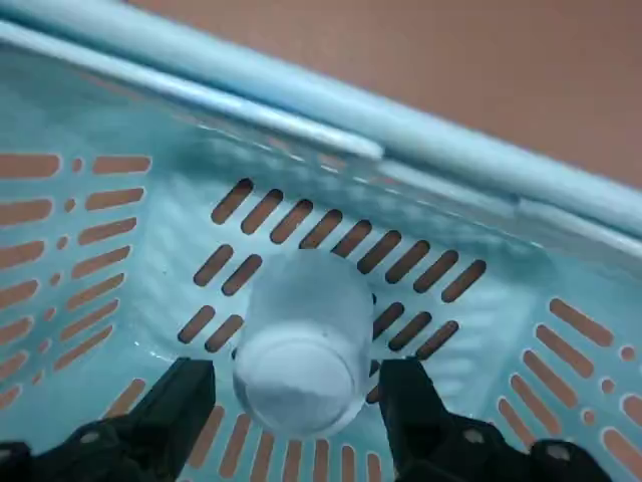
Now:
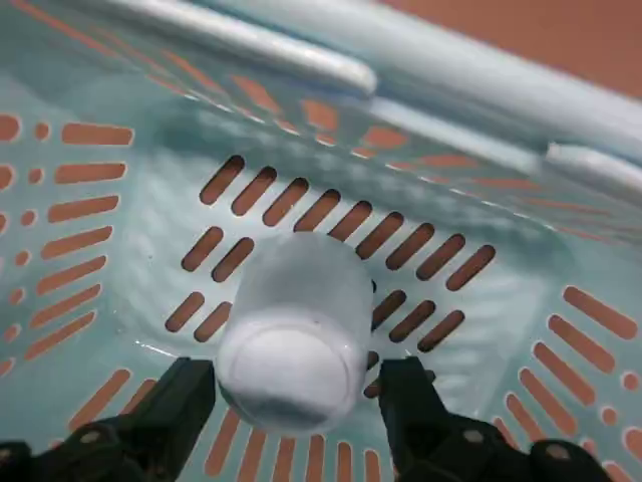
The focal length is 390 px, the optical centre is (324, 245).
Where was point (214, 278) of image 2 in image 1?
[224, 292]
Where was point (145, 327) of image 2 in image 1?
[160, 339]
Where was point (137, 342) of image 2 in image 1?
[153, 354]
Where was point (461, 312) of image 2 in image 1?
[456, 322]
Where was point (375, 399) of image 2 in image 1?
[376, 404]
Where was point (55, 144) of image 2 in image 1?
[87, 175]
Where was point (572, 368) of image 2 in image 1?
[557, 373]
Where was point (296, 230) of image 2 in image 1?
[301, 247]
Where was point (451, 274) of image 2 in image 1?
[446, 287]
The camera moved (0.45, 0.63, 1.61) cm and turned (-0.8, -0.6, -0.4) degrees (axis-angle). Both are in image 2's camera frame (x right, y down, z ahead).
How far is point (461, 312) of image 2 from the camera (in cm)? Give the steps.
Match in image 1: (456, 322)
Lens distortion: small
Without the rotation = (456, 322) rotated by (0.8, 0.6, 0.4) degrees = (460, 318)
Disparity in y = 318 - 312 = 6 px, too small to triangulate
Estimated depth ~ 22.5 cm
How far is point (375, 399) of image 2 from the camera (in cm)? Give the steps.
Match in image 1: (376, 404)
Lens distortion: small
Without the rotation = (376, 404) rotated by (0.8, 0.6, 0.4) degrees = (379, 398)
Disparity in x = 379 - 375 = 4 px, too small to triangulate
Estimated depth ~ 23.6 cm
